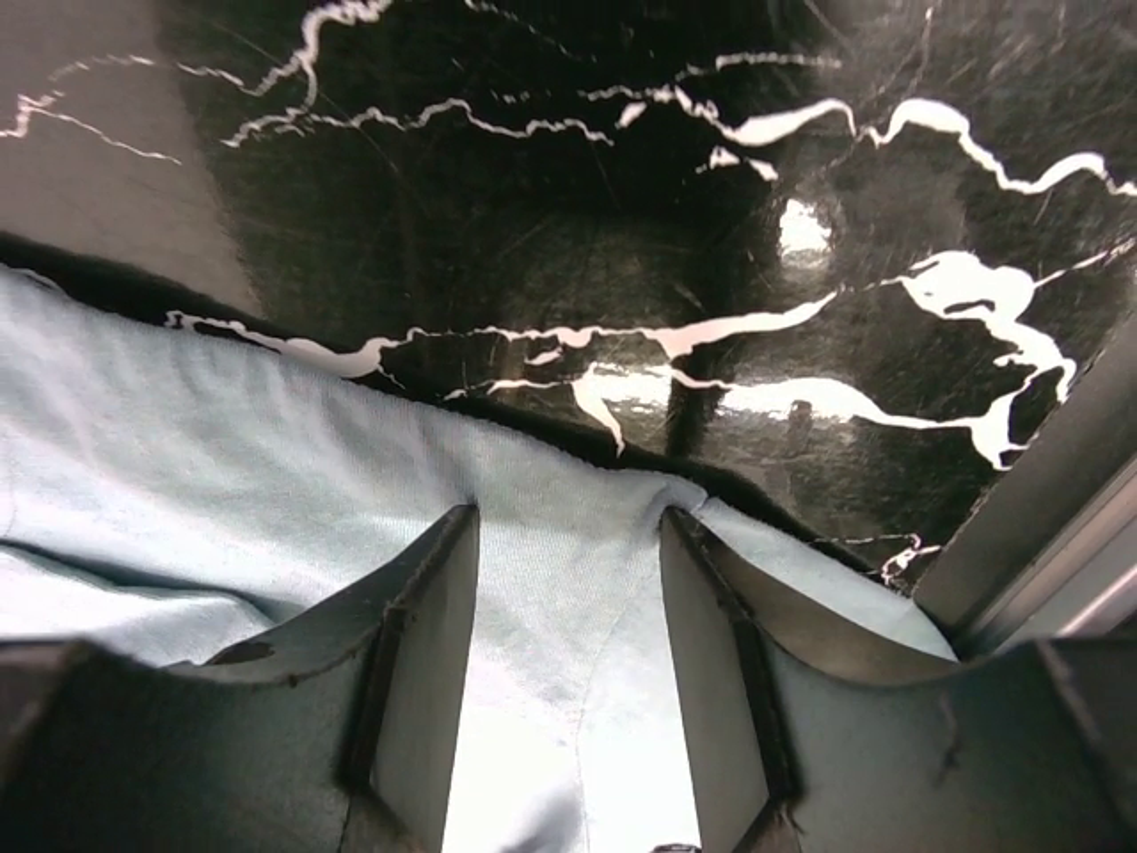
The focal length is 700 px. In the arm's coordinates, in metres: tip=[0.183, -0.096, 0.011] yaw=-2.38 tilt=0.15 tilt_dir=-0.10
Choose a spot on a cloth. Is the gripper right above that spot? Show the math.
Cloth: at (214, 445)
Spot straight below the gripper: (568, 519)
Gap right in the image ≈ -0.070 m
Gap up in the image ≈ 0.021 m
Image right, in the arm's axes = (cos(yaw), sin(yaw)) = (cos(-2.38), sin(-2.38)) = (-0.724, -0.690)
Image up, in the arm's axes = (-sin(yaw), cos(yaw)) = (0.690, -0.724)
Move = gap right × image right + gap up × image up = -0.070 × (-0.724, -0.690) + 0.021 × (0.690, -0.724) = (0.065, 0.033) m
Goal = tip + move = (0.183, -0.096) + (0.065, 0.033) = (0.248, -0.063) m
Length of the move = √(0.065² + 0.033²) = 0.073 m
Lined up (within 0.02 m)? 0.073 ≥ 0.02, so no
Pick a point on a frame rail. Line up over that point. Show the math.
Frame rail: at (1049, 516)
Spot straight below the gripper: (568, 519)
Gap right in the image ≈ 0.102 m
Gap up in the image ≈ 0.003 m
Image right, in the arm's axes = (cos(yaw), sin(yaw)) = (cos(-2.38), sin(-2.38)) = (-0.724, -0.690)
Image up, in the arm's axes = (-sin(yaw), cos(yaw)) = (0.690, -0.724)
Move = gap right × image right + gap up × image up = 0.102 × (-0.724, -0.690) + 0.003 × (0.690, -0.724) = (-0.072, -0.073) m
Goal = tip + move = (0.183, -0.096) + (-0.072, -0.073) = (0.111, -0.169) m
Length of the move = √((-0.072)² + (-0.073)²) = 0.103 m
Lined up before the move (within 0.02 m)? 0.103 ≥ 0.02, so no
